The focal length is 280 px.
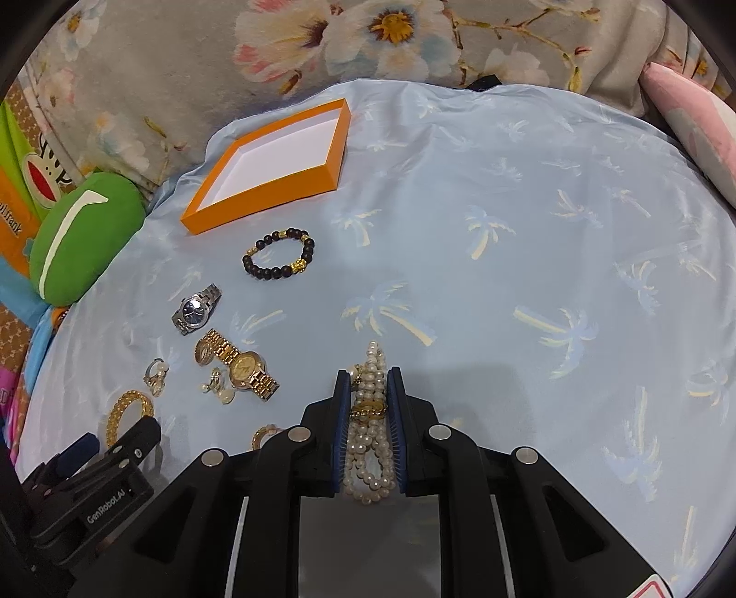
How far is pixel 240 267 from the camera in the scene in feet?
0.731

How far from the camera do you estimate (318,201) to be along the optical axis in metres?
0.256

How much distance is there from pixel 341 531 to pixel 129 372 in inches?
8.65

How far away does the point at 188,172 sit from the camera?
1.521 feet

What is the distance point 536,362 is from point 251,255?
22.4 centimetres

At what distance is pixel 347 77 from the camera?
1.183ft

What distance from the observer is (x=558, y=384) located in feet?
0.346

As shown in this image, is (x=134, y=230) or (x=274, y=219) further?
(x=134, y=230)

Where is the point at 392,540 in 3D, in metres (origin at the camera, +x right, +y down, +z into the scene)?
(0.009, 0.090, 0.084)

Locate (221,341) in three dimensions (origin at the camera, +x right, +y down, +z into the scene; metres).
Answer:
(-0.096, 0.021, 0.166)

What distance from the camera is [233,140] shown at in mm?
383

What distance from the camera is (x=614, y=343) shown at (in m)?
0.106

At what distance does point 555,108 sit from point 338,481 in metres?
0.496

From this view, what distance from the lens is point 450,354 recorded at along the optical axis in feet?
0.430

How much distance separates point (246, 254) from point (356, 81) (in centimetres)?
35.1

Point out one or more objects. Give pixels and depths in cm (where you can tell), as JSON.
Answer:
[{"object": "empty orange box", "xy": [272, 183], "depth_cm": 25.3}, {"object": "silver watch", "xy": [196, 308], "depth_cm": 18.5}, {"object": "floral blanket", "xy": [321, 41]}, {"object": "green cushion", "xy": [83, 239]}, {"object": "gold watch", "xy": [239, 365], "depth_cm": 15.0}, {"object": "pink pillow", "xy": [699, 134]}]

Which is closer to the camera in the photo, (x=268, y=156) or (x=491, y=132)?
(x=491, y=132)

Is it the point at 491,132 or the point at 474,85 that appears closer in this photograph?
the point at 491,132
